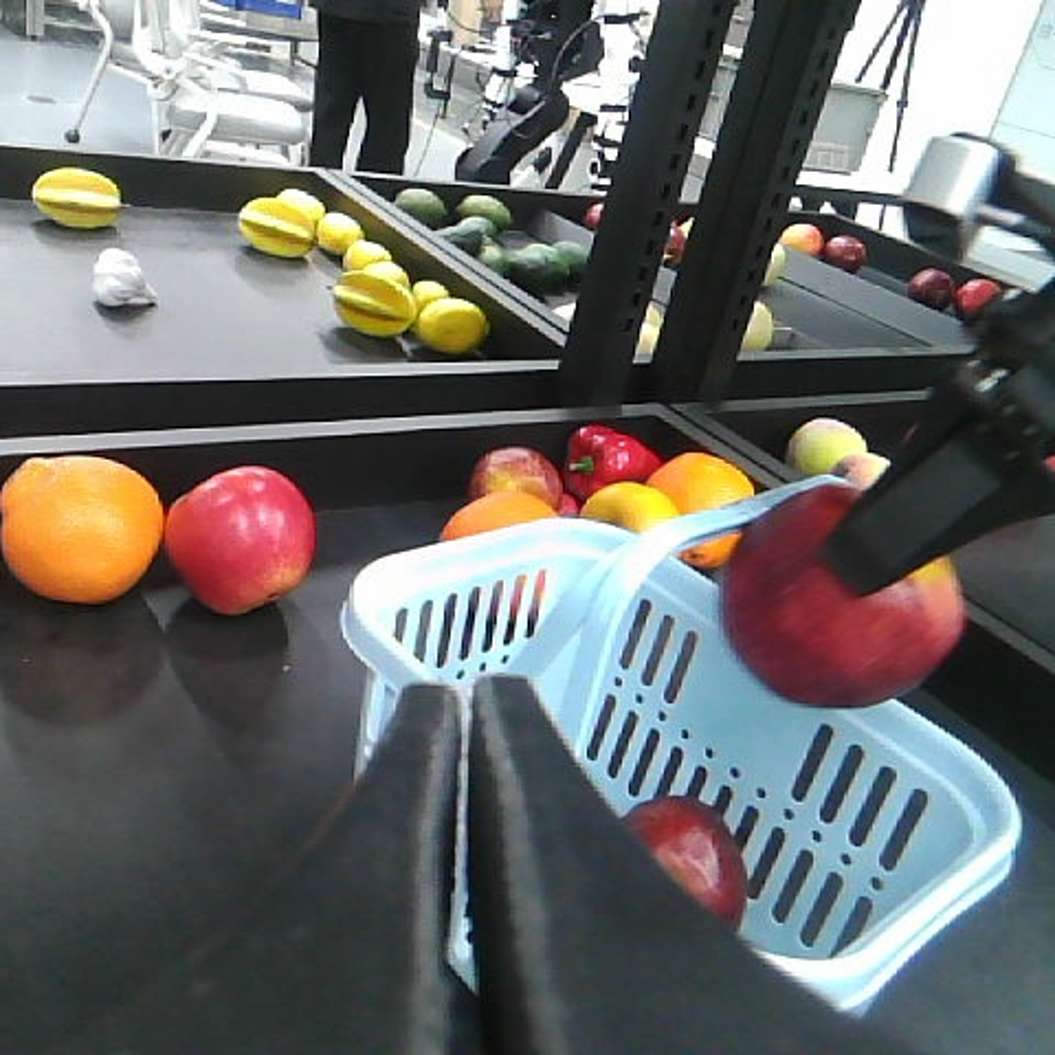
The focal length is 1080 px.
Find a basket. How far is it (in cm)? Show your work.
Pixel: (875, 829)
Endpoints: (442, 542), (1018, 836)
Apparent size = sqrt((1018 - 442)**2 + (836 - 542)**2) = 647 px
Physical size ~ 28.1 cm
Distance from the camera = focal length * physical size / apparent size = 1080 * 28.1 / 647 = 46.9 cm
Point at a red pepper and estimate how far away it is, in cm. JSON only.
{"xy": [603, 456], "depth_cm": 93.9}
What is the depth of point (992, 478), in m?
0.330
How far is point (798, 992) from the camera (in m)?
0.063
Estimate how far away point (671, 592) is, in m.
0.576
